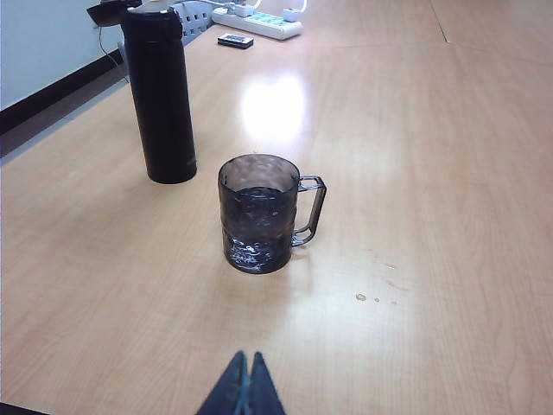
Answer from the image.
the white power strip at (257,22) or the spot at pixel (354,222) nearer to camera spot at pixel (354,222)
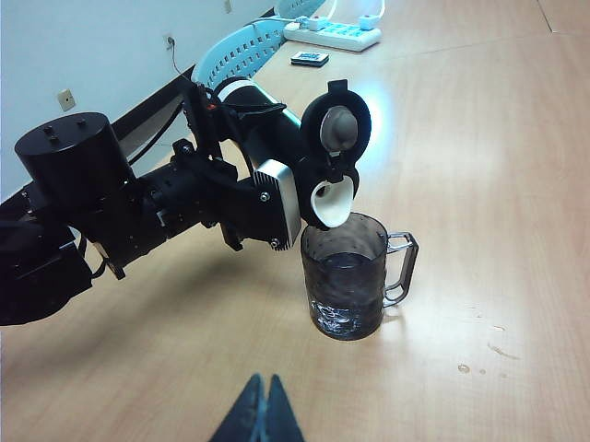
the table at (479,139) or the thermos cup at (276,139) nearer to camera thermos cup
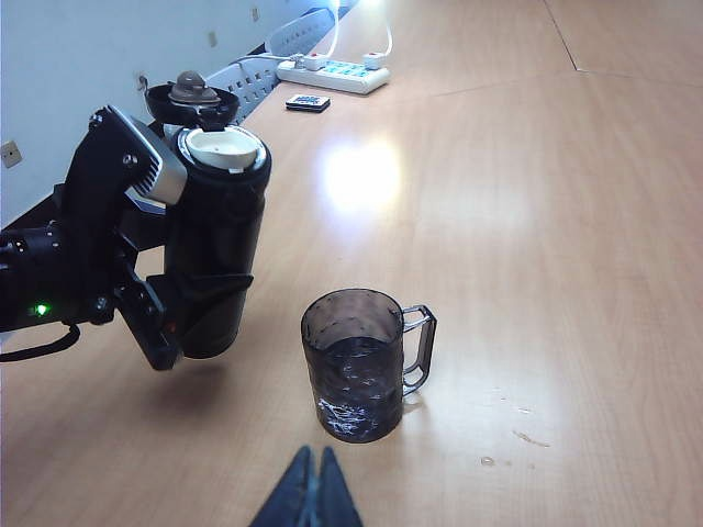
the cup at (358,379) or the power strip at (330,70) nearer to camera cup
